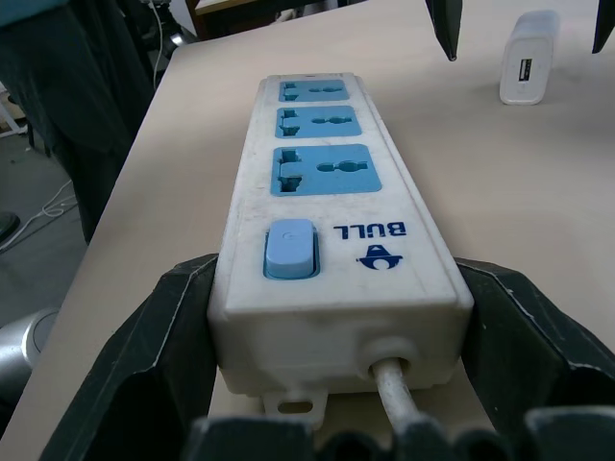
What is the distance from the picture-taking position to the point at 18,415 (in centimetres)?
10.8

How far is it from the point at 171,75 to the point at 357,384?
1.294 ft

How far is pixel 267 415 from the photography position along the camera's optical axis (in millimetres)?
91

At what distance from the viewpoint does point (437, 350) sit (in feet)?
0.255

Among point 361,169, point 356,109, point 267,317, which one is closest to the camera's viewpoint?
point 267,317

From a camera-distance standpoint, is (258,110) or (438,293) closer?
(438,293)

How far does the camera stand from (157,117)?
11.57 inches

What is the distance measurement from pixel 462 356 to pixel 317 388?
0.032 m

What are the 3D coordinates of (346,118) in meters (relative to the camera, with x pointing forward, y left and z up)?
(0.148, -0.017, 0.044)

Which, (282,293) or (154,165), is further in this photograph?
(154,165)

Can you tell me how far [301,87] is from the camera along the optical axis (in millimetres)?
181

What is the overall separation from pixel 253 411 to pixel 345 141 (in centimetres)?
8.9

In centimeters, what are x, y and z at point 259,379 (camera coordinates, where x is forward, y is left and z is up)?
(8.3, 0.9, -3.3)

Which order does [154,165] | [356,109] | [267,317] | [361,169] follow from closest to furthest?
1. [267,317]
2. [361,169]
3. [356,109]
4. [154,165]

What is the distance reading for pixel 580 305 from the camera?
10.5cm

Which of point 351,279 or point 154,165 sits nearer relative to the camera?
point 351,279

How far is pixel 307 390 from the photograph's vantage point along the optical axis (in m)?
0.085

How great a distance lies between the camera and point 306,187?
107 millimetres

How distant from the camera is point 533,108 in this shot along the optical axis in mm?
204

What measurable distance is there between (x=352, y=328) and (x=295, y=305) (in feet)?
0.040

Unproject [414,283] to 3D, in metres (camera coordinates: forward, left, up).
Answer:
(0.076, -0.022, -0.011)
